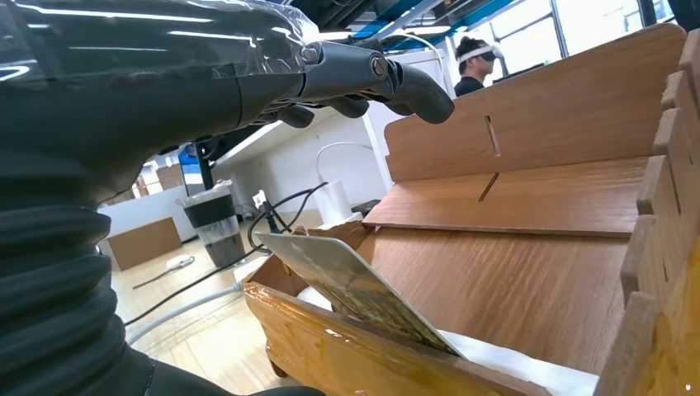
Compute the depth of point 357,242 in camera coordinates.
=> Around 26.1 cm
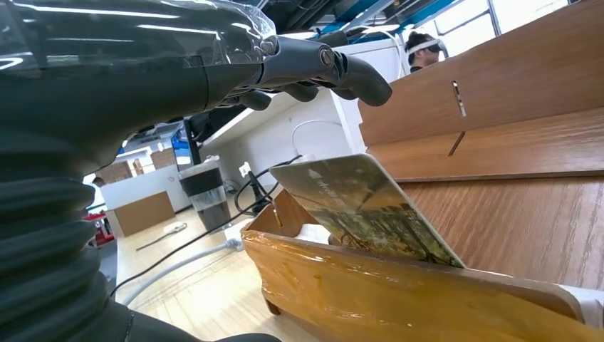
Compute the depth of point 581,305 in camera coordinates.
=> Around 6.3 cm
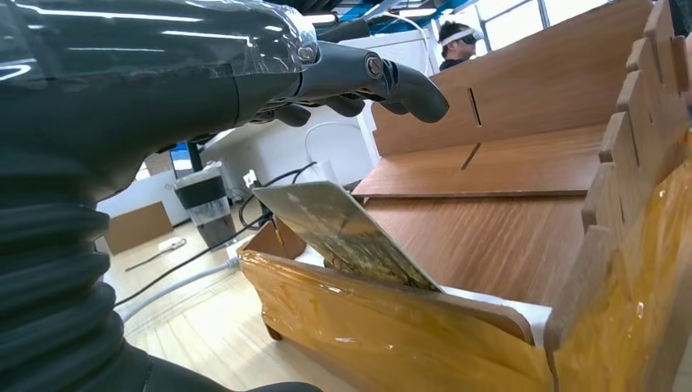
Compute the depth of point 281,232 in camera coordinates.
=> Around 24.4 cm
